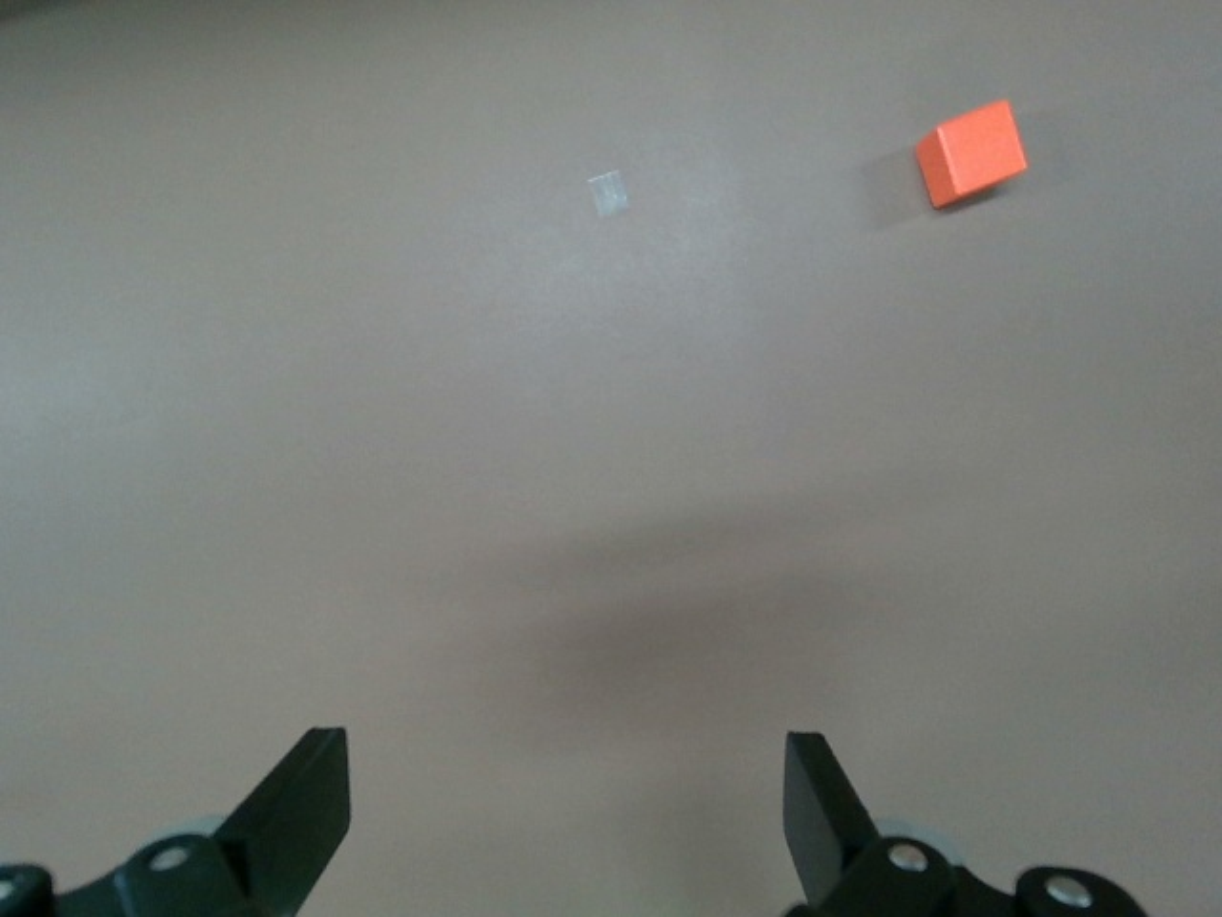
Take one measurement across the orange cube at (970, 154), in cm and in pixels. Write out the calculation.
Real span ~ 5.1 cm
Opposite edges: (956, 119), (985, 188)
Apparent span = sqrt((985 - 956)**2 + (188 - 119)**2) = 75 px
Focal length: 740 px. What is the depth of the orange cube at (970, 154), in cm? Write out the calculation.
Distance = focal length * real span / apparent span = 740 * 5.1 / 75 = 50.3 cm
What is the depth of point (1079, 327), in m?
0.55
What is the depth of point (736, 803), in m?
0.63
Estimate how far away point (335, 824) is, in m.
0.14
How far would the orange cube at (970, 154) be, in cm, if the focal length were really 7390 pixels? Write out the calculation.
Distance = focal length * real span / apparent span = 7390 * 5.1 / 75 = 502.5 cm
